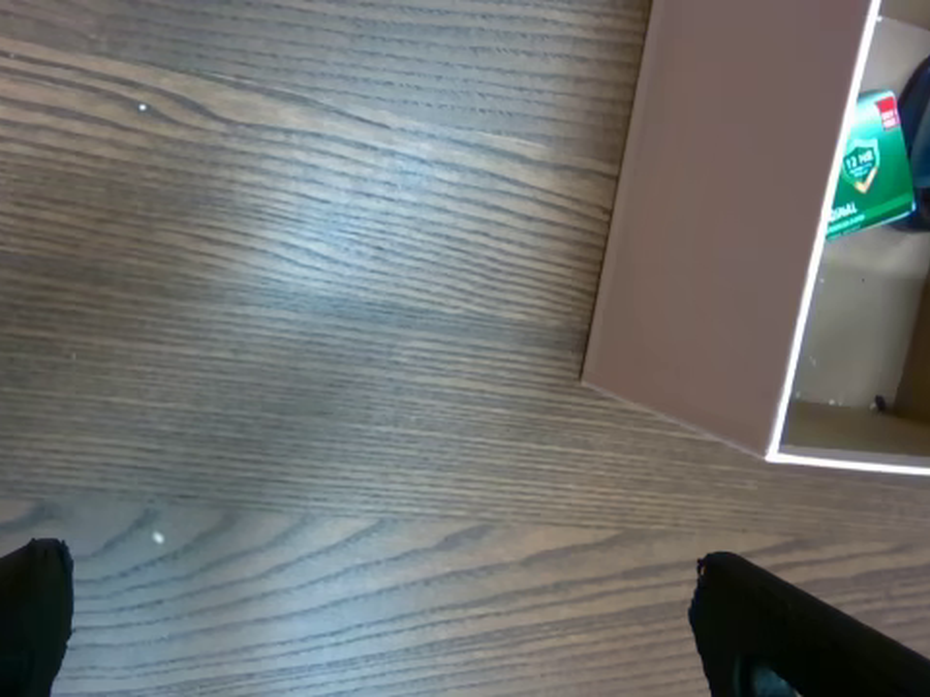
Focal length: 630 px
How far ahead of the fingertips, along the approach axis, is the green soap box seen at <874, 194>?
0.195 meters.

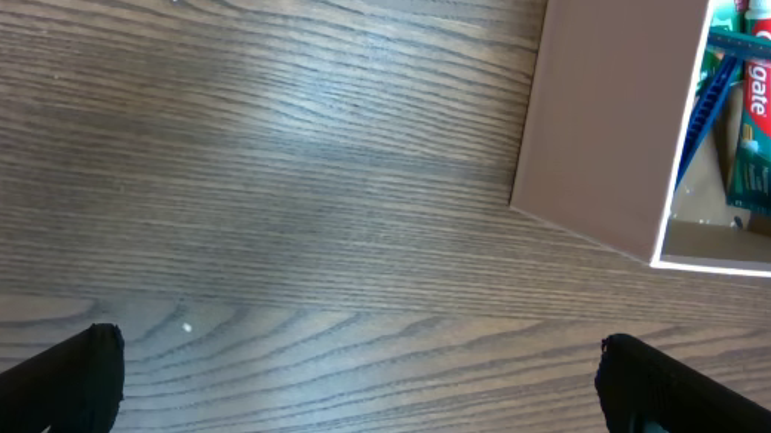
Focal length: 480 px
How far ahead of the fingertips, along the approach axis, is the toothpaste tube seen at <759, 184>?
0.188 meters.

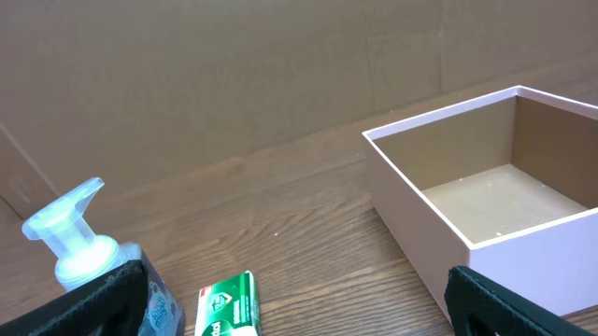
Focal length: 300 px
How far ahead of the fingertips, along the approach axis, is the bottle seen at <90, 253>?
0.097 meters.

